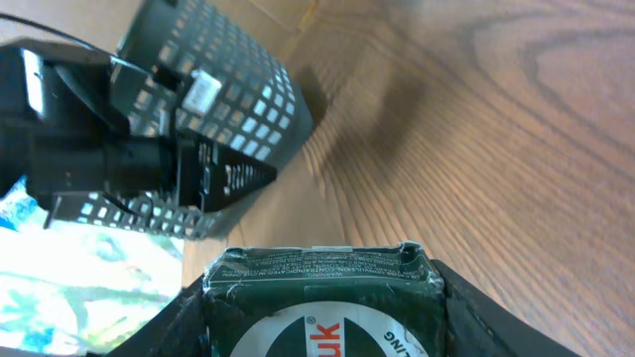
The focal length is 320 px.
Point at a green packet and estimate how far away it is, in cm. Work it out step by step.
Location: (338, 301)
Opposite edges: (211, 299), (444, 299)
Size in the image = 444 − 211 = 233 px
Actual size ≈ 5.4 cm
Distance = focal length × actual size ÷ size in the image = 320 × 5.4 ÷ 233 = 7.4 cm
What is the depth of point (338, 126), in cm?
46.7
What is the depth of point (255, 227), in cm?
55.4
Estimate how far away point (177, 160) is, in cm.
30.1
